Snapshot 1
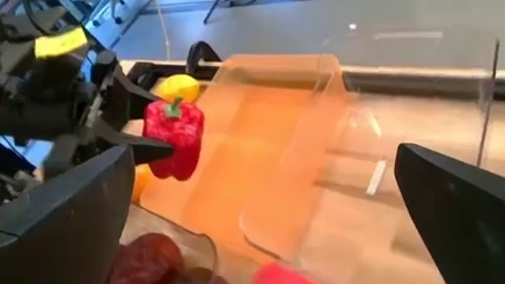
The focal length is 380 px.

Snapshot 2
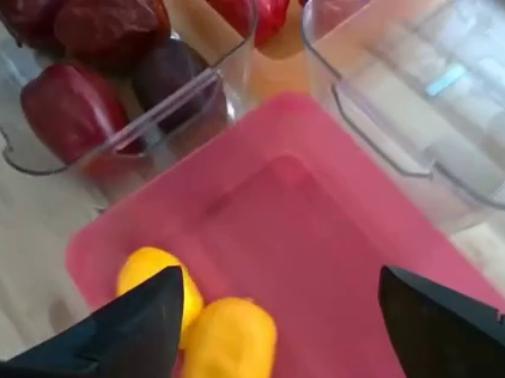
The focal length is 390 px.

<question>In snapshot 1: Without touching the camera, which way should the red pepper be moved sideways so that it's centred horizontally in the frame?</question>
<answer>right</answer>
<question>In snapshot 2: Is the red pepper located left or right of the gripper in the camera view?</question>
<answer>left</answer>
